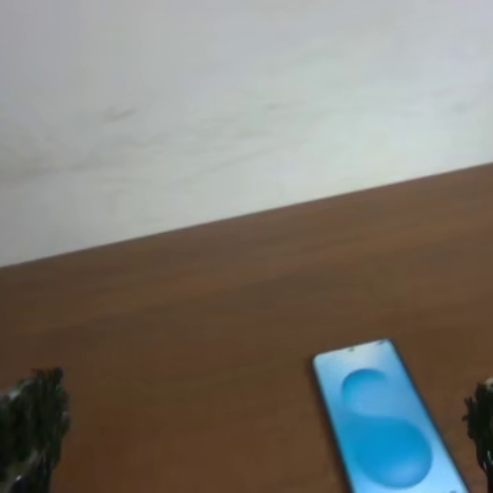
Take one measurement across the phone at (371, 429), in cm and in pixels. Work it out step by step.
Real size ≈ 7.4 cm
Opposite edges: (337, 440), (427, 412)
Size in pixels = √((427 − 337)² + (440 − 412)²) = 94 px
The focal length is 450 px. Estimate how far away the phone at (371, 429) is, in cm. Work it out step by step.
Distance = focal length × real size ÷ size in pixels = 450 × 7.4 ÷ 94 = 35.4 cm
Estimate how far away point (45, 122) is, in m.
0.514
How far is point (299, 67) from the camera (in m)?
0.539
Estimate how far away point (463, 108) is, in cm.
61.5
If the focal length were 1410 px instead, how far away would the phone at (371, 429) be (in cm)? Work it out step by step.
Distance = focal length × real size ÷ size in pixels = 1410 × 7.4 ÷ 94 = 111.0 cm
